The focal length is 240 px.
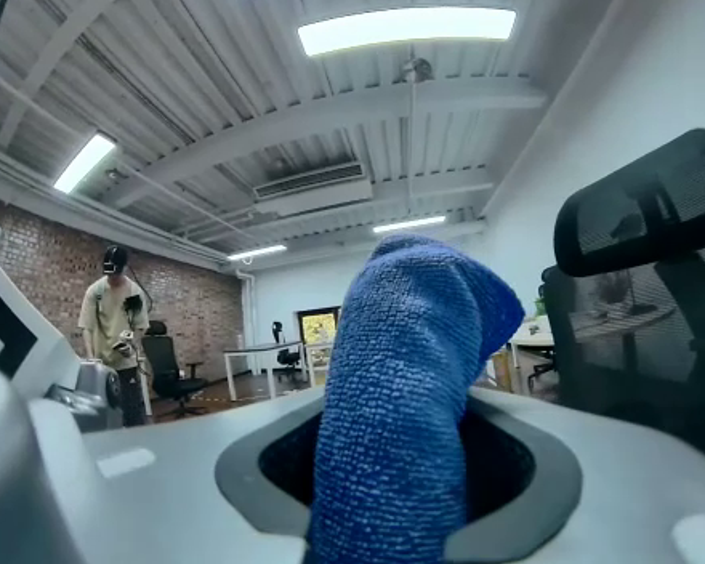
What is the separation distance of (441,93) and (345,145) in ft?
4.305

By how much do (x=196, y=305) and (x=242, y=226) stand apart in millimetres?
1941

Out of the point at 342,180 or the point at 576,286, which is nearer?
the point at 576,286

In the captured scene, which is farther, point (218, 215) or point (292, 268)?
point (292, 268)

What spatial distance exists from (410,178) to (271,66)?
7.012 feet

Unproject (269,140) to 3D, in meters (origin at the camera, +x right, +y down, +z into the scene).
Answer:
(-0.820, -1.319, 2.076)

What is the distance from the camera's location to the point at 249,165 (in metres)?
2.841

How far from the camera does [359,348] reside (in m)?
0.073

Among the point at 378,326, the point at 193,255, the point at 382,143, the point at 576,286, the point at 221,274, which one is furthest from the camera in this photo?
the point at 221,274

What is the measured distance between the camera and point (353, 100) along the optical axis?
1861mm

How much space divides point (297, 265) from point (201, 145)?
3.435 m

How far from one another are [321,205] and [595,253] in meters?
3.417

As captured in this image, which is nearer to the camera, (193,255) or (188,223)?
(188,223)

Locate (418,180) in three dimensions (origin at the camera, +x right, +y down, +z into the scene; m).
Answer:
(0.989, -1.568, 3.415)

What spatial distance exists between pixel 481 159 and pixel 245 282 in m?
5.490

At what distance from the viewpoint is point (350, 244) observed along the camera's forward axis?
4935 mm

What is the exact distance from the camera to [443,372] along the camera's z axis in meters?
0.064

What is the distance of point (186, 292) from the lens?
4304 mm

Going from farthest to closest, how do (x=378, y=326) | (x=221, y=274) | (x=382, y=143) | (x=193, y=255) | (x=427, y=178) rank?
1. (x=221, y=274)
2. (x=193, y=255)
3. (x=427, y=178)
4. (x=382, y=143)
5. (x=378, y=326)

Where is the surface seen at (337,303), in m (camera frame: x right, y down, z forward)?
(-0.329, 0.460, 5.188)

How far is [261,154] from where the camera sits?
8.759ft

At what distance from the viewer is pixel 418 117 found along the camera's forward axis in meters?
2.251

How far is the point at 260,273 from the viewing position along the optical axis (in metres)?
5.655
